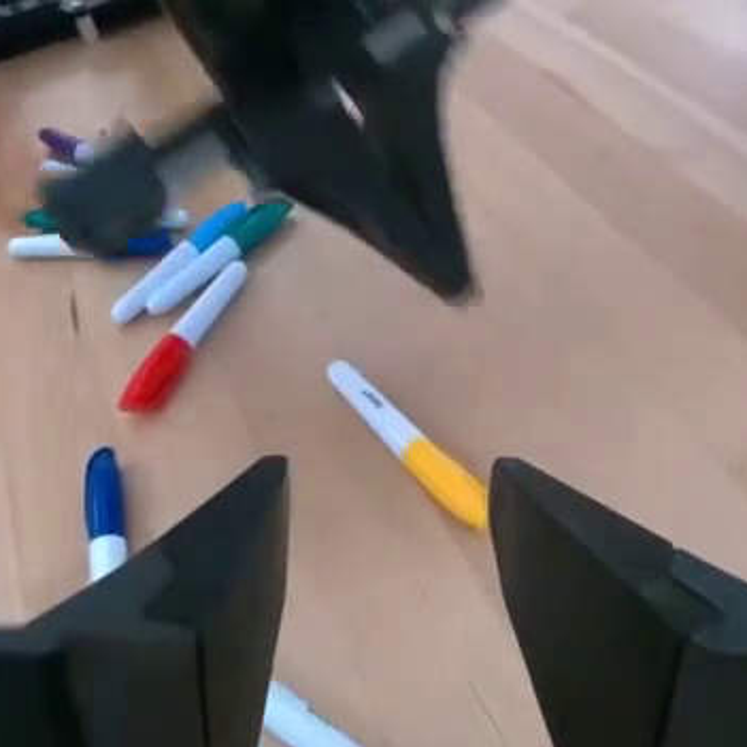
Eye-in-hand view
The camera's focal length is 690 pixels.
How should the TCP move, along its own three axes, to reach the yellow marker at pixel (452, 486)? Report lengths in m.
right 0.031 metres / down 0.058 metres / forward 0.111 metres
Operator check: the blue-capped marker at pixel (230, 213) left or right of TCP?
left
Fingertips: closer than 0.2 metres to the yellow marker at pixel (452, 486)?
yes
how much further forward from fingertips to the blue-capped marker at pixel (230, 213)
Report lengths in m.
0.251 metres
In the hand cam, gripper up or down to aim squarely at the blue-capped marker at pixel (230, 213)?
up
